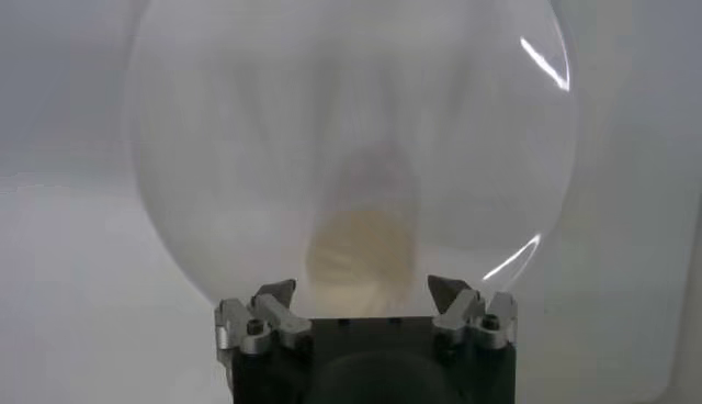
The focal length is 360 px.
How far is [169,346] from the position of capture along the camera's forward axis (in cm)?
27.2

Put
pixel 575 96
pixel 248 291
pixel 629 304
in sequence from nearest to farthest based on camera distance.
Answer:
pixel 248 291 < pixel 575 96 < pixel 629 304

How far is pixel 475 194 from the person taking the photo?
293 mm

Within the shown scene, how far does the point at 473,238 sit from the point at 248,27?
23.1 centimetres

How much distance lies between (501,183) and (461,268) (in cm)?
7.7

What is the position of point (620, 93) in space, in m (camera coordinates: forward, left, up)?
(0.306, -0.228, 0.098)

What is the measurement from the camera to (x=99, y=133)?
243mm

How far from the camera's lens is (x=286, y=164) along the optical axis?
0.263 meters

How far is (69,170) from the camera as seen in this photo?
0.243m

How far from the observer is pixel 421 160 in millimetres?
282

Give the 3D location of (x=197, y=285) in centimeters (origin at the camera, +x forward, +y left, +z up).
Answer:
(24.5, 10.6, -5.3)

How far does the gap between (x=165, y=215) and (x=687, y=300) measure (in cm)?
47.4

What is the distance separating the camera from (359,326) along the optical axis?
0.164 m

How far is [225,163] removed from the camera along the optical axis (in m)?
0.252

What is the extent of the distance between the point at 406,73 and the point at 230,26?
126 mm

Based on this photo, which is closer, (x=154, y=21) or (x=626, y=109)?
(x=154, y=21)

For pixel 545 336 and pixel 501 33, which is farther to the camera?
pixel 545 336

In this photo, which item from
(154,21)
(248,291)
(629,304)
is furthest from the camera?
(629,304)

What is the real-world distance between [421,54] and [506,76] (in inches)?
2.71

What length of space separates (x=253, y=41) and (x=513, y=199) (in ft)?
0.757

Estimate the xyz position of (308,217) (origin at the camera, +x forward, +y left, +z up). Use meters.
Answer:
(0.272, 0.034, -0.007)

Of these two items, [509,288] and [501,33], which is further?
[509,288]

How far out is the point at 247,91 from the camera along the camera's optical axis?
9.80 inches
